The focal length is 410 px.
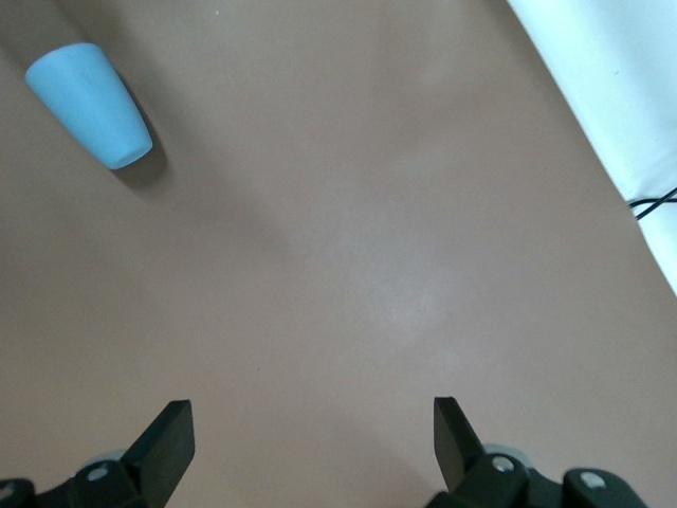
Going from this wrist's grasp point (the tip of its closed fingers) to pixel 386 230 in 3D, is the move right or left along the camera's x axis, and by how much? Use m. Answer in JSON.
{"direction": "right", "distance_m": 0.067}

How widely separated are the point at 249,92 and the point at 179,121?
0.282 ft

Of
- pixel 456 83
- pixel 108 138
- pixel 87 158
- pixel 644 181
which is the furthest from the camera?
pixel 644 181

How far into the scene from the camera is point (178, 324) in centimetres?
49.5

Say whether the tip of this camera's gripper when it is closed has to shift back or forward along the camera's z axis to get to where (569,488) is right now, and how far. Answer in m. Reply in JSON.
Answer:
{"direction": "back", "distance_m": 0.069}

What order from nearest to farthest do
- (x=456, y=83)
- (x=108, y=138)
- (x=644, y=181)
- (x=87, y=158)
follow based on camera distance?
(x=108, y=138) → (x=87, y=158) → (x=456, y=83) → (x=644, y=181)

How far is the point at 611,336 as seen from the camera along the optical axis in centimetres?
56.4

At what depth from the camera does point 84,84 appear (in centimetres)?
38.6

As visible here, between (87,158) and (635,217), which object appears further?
(635,217)

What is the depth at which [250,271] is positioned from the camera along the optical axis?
0.497 metres

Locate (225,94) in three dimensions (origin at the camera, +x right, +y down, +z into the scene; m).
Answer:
(-0.132, -0.184, 0.467)

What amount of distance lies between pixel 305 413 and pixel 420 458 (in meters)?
0.174

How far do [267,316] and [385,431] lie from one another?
222 millimetres

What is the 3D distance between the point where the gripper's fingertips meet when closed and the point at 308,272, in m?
0.345

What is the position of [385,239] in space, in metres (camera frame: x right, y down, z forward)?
(0.055, -0.020, 0.510)

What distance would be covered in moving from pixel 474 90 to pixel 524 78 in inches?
2.61

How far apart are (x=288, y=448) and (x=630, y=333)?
1.629 feet

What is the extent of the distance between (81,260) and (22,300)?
0.082 meters

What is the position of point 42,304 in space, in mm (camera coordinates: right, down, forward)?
(-348, 57, 473)

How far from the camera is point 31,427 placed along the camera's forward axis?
489 millimetres

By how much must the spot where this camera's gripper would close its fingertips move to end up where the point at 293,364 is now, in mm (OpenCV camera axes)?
(-49, 78, 354)

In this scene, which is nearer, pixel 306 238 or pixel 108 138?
pixel 108 138

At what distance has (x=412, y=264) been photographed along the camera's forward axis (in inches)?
20.40

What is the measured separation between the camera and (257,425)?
1.716ft

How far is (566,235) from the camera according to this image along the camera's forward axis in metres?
0.537

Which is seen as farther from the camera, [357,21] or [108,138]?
[357,21]

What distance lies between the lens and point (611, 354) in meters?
0.567
